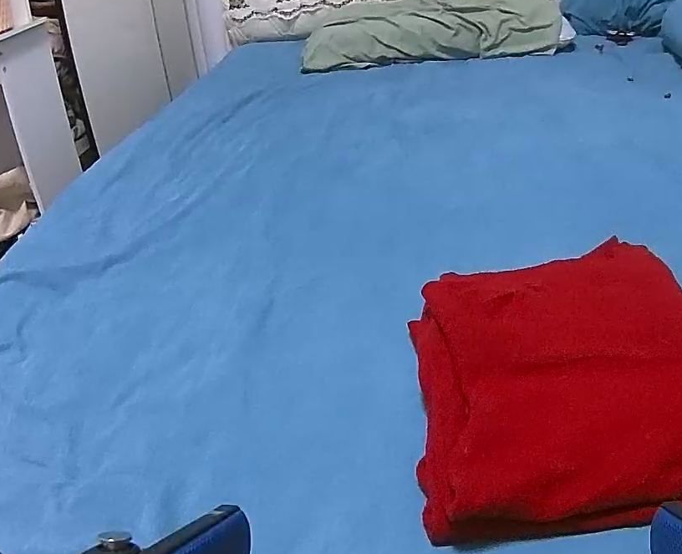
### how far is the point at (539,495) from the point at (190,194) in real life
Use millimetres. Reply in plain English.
The point at (539,495) lies at a distance from the point at (190,194) of about 655 mm.

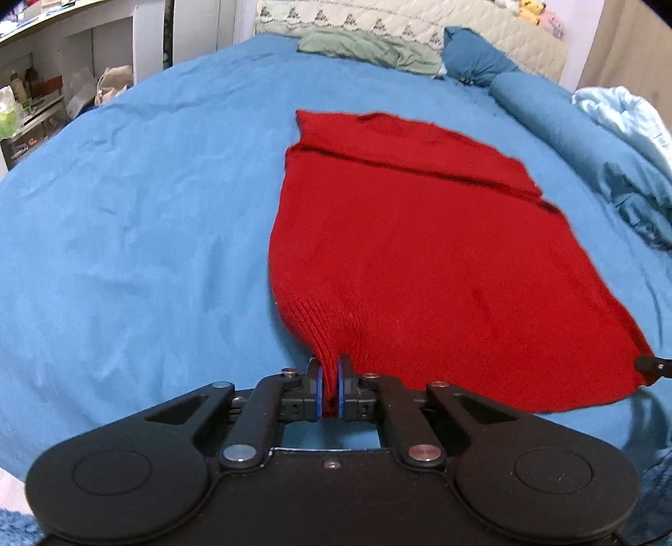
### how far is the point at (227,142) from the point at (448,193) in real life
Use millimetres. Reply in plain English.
The point at (227,142) lies at a distance from the point at (448,193) of about 295 mm.

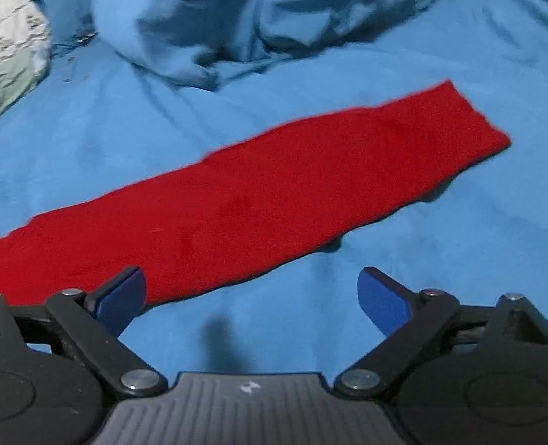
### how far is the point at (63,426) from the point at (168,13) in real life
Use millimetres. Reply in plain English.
The point at (63,426) lies at a distance from the point at (168,13) of about 385 mm.

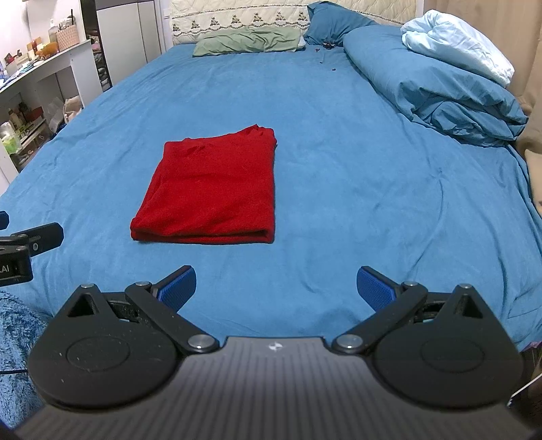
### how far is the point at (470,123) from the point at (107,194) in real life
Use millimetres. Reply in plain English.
The point at (470,123) lies at a distance from the point at (107,194) of about 822 mm.

